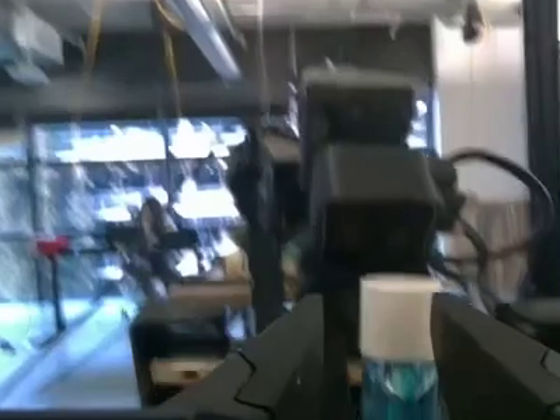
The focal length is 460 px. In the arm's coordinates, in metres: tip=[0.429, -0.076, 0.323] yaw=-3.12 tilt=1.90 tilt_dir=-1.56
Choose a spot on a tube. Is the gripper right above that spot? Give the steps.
Tube: pixel (395, 360)
Spot straight below the gripper: (383, 370)
Error right in the image ~ 0.003 m
Error up in the image ~ 0.004 m
Image right, in the arm's axes = (cos(yaw), sin(yaw)) = (cos(-3.12), sin(-3.12)) = (-1.000, -0.022)
Image up, in the arm's axes = (-sin(yaw), cos(yaw)) = (0.022, -1.000)
Move = error right * image right + error up * image up = 0.003 * (-1.000, -0.022) + 0.004 * (0.022, -1.000) = (-0.003, -0.004) m
Goal = tip + move = (0.429, -0.076) + (-0.003, -0.004) = (0.426, -0.080) m
Length of the move = sqrt((-0.003)**2 + (-0.004)**2) = 0.005 m
Lined up (within 0.02 m)? 0.005 < 0.02, so yes
